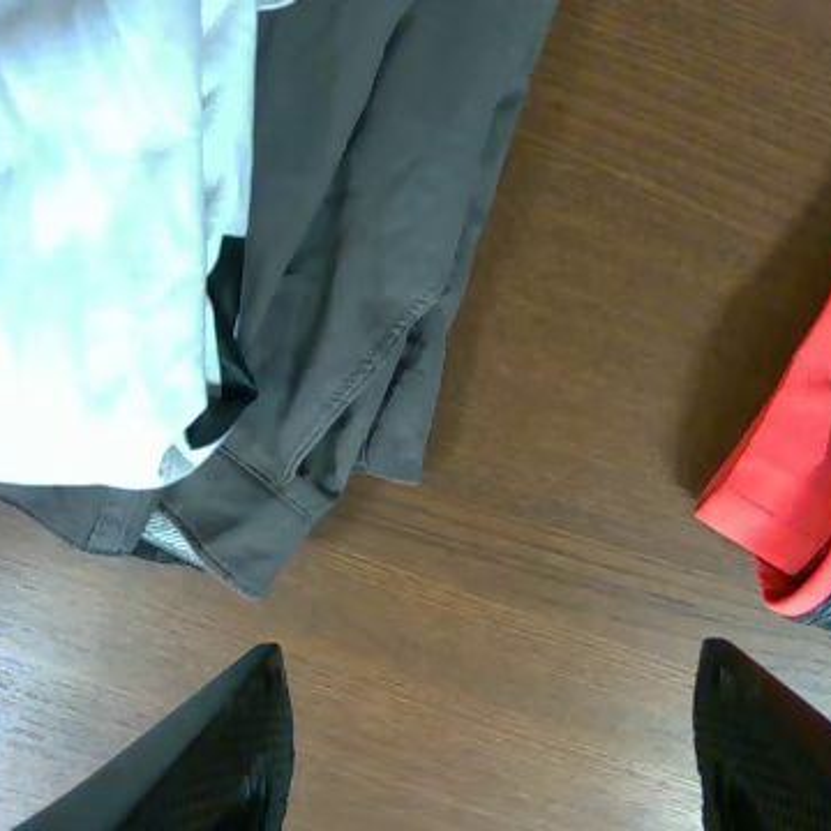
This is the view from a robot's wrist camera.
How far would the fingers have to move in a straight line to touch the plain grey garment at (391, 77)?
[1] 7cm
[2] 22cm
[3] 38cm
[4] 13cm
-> [2]
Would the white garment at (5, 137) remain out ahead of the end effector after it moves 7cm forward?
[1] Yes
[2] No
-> [1]
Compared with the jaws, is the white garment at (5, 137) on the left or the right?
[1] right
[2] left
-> [2]
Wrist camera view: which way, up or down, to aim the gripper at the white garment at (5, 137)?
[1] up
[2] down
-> [1]
